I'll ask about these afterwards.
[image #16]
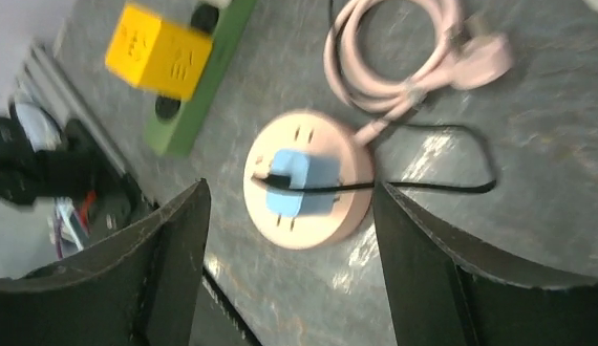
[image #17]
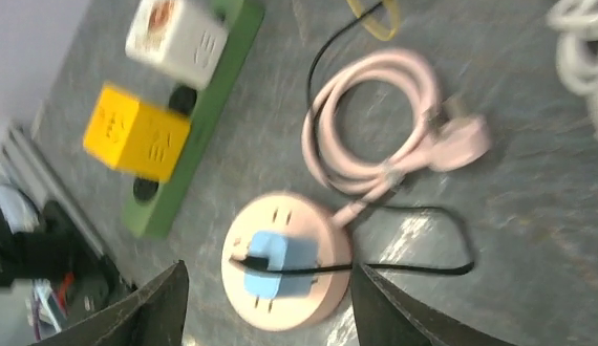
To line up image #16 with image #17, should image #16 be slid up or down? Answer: down
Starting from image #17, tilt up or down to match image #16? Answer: down
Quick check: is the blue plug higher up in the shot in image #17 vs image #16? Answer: no
